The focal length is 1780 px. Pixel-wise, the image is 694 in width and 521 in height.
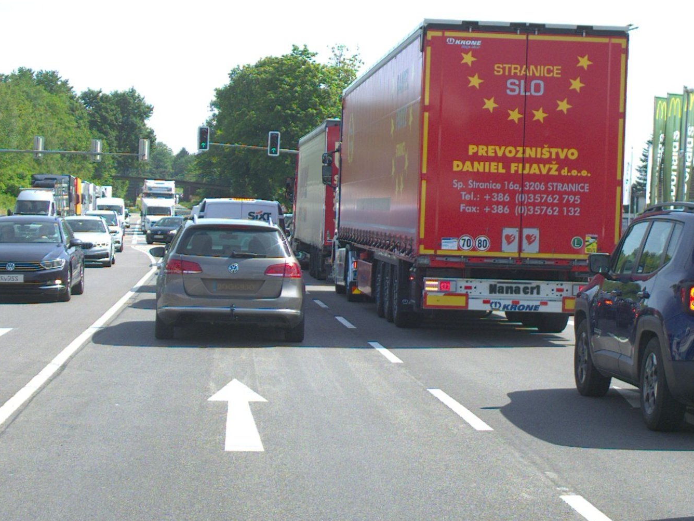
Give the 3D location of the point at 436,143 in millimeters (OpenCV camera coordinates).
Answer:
(1089, -1417, 21724)

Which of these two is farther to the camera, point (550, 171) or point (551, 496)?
point (550, 171)

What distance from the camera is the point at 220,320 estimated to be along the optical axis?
20938 mm

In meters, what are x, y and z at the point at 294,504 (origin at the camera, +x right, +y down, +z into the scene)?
(-0.27, 1.25, 9.21)

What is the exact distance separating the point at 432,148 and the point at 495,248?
1464 mm

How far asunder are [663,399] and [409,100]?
1334cm

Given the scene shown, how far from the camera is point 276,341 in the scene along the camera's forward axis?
2082 centimetres

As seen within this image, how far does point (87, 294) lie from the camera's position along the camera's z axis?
1206 inches

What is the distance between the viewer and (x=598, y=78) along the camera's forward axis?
872 inches

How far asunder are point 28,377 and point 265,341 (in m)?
5.21

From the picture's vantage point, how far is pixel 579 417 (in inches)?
537

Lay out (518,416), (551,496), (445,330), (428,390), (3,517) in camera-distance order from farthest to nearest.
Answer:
(445,330) → (428,390) → (518,416) → (551,496) → (3,517)

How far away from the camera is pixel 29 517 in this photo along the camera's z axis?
8880mm

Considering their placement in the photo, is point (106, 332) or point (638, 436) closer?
point (638, 436)

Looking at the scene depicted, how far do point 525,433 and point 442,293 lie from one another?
9.86 m

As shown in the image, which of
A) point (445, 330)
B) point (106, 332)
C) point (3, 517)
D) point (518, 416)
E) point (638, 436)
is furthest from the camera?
point (445, 330)

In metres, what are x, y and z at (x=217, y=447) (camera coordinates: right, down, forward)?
(-0.83, 1.19, 11.35)

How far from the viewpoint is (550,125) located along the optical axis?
2210 cm

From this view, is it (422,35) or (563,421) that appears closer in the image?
(563,421)

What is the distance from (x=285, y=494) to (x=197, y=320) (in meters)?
11.6

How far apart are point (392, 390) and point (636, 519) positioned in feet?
21.3

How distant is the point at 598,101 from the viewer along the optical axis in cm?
2216

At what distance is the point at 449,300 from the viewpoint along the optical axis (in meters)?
22.3
